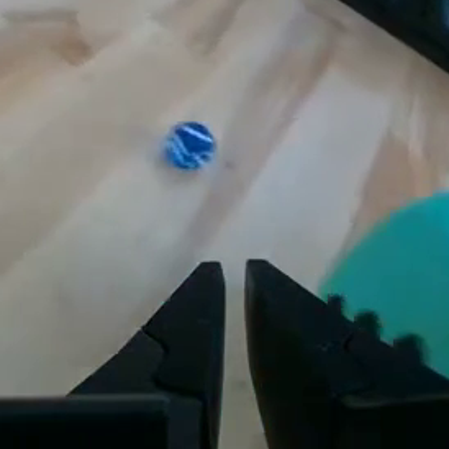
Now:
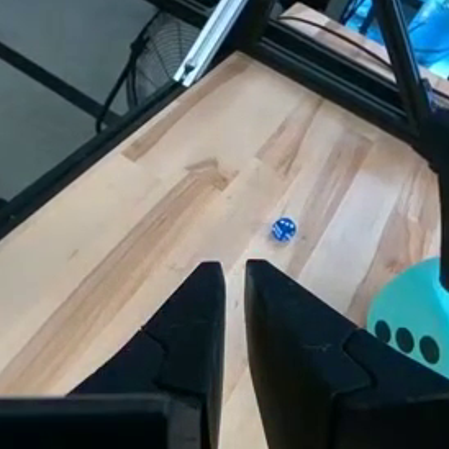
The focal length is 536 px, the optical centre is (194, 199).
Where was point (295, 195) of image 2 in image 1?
[218, 92]
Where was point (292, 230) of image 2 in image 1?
[207, 148]
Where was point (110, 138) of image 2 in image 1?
out of view
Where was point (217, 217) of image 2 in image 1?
[54, 110]
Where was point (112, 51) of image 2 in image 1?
out of view
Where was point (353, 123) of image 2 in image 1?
out of view
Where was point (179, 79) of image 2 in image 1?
out of view
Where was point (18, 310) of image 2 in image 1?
out of view
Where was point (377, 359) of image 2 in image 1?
on the gripper
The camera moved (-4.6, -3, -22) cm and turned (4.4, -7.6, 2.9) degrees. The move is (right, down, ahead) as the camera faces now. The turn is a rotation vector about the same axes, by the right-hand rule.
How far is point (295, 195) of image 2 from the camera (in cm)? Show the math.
In image 1: (218, 92)
Lens distortion: small
Corrected for the turn = (218, 92) rotated by (-4.4, 7.6, -2.9) degrees = (285, 130)
Disparity in y = 130 − 195 = -65 px
Pixels from centre = 130 − 199 = -69 px
Depth = (focal length × move down − pixels from centre × move ahead) ÷ disparity = (536 × (-3) − (-69) × (-22)) ÷ (-65) = (-1608 − 1518) ÷ (-65) = -3126 ÷ (-65) = 48.1 cm
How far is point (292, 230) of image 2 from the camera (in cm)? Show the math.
In image 1: (207, 148)
Lens distortion: small
Corrected for the turn = (207, 148) rotated by (-4.4, 7.6, -2.9) degrees = (277, 187)
Disparity in y = 187 − 230 = -43 px
Pixels from centre = 187 − 199 = -12 px
Depth = (focal length × move down − pixels from centre × move ahead) ÷ disparity = (536 × (-3) − (-12) × (-22)) ÷ (-43) = (-1608 − 264) ÷ (-43) = -1872 ÷ (-43) = 43.5 cm
